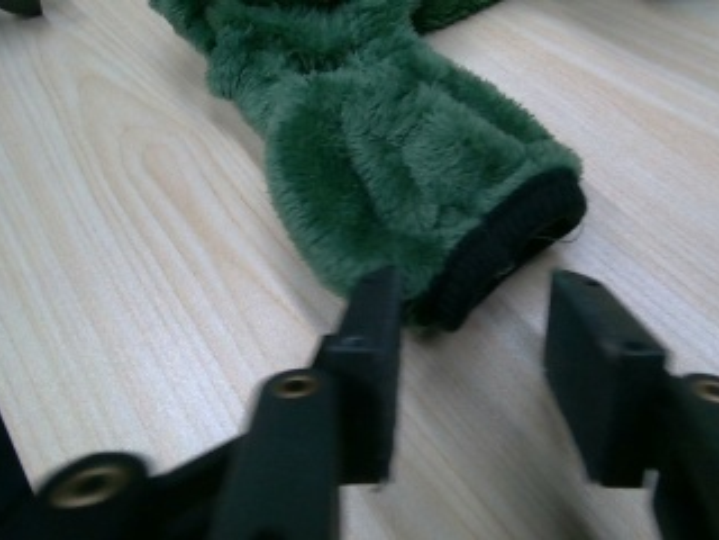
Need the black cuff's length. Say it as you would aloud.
Four centimetres.

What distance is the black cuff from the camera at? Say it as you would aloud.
Ten centimetres.

